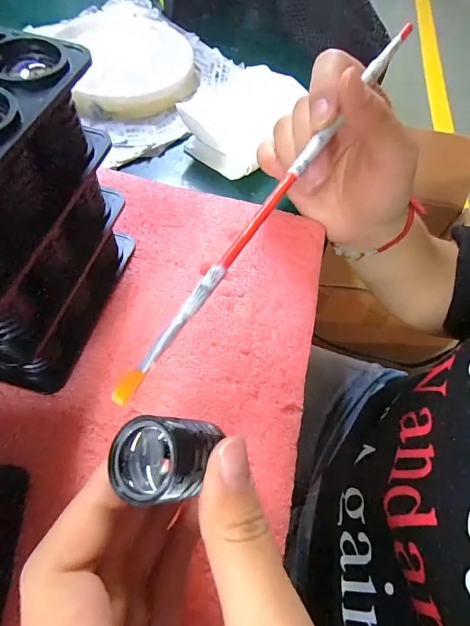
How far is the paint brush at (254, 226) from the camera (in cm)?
16.6
